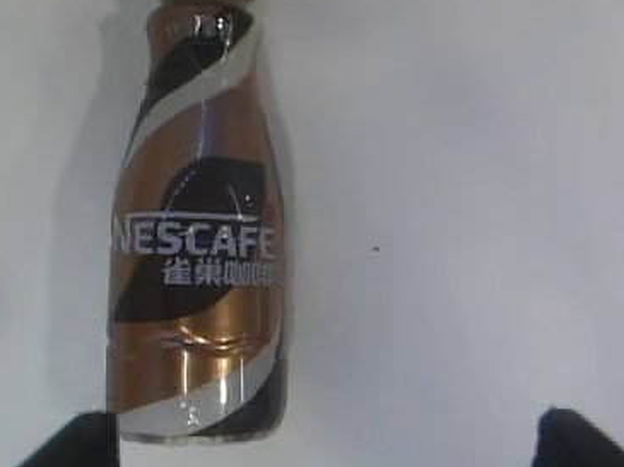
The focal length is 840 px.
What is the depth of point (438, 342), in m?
0.321
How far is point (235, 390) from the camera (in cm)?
25.2
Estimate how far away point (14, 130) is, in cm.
30.3
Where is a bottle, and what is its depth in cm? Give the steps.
Position in the image: (199, 259)
Edge pixels: (118, 182), (279, 185)
Size in the image = sqrt((279 - 118)^2 + (185 - 182)^2) = 161 px
Actual size: about 5.1 cm
Depth = focal length * actual size / size in the image = 840 * 5.1 / 161 = 26.6 cm
